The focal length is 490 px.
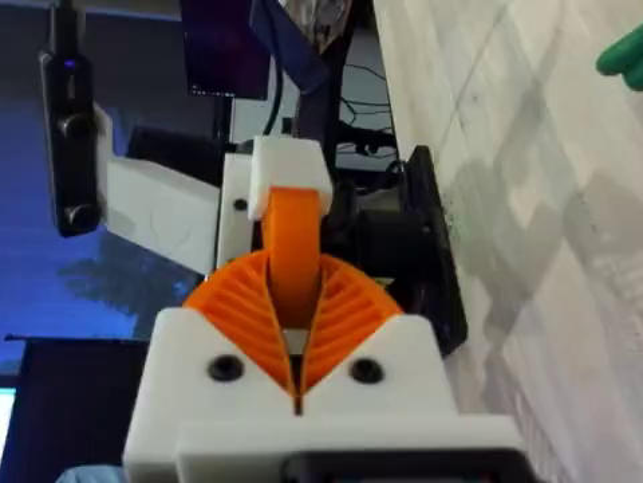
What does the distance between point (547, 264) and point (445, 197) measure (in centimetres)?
15.6

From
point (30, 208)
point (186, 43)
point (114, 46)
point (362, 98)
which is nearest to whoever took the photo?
point (186, 43)

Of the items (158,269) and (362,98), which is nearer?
(362,98)

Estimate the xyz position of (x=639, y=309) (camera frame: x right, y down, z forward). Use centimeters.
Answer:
(14.4, 3.1, 23.5)

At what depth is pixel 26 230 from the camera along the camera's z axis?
8.107ft

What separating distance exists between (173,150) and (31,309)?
7.920 feet

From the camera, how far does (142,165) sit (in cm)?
31.1

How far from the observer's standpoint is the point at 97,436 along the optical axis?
1.558m

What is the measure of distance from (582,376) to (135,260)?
2537mm

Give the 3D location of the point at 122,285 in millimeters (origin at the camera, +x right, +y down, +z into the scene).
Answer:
(-1033, 227, 2478)

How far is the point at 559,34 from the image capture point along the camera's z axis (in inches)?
11.96

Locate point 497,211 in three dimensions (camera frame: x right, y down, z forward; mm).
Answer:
(125, -22, 360)

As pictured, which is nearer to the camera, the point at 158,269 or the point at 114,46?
the point at 158,269

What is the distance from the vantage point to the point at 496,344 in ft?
1.156

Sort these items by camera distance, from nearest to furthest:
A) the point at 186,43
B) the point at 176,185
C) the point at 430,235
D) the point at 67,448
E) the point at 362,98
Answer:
the point at 176,185 → the point at 430,235 → the point at 67,448 → the point at 186,43 → the point at 362,98

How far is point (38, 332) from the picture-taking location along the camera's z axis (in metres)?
2.294

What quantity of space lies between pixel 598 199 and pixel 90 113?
29.5 cm

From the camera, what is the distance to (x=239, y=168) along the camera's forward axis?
0.261 m

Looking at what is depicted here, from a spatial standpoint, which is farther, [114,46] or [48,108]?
[114,46]

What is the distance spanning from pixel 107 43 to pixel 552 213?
10.429ft

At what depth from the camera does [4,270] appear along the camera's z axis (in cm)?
236.9

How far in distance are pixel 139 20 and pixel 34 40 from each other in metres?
0.682

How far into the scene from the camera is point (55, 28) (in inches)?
10.51
